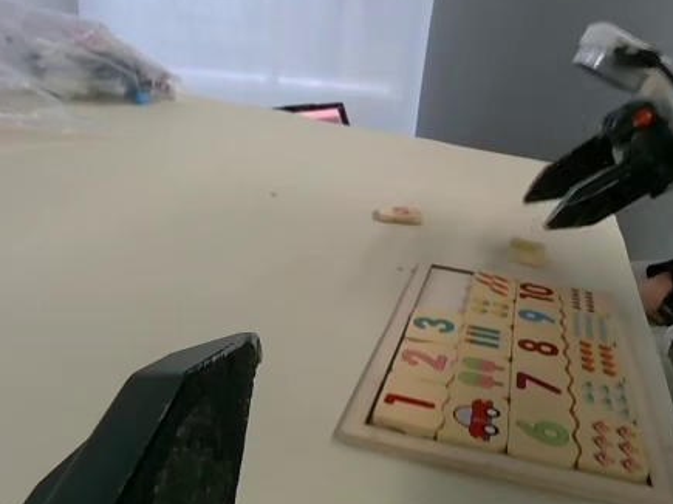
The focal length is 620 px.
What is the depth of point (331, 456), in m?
0.236
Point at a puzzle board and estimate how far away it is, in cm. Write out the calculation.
Location: (498, 376)
Edges: (377, 348), (647, 407)
Apparent size = √((647 − 377)² + (407 − 348)²) = 276 px
Physical size ≈ 13.3 cm
Depth = focal length × physical size / apparent size = 620 × 13.3 / 276 = 29.9 cm
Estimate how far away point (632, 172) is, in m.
0.400
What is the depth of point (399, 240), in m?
0.460
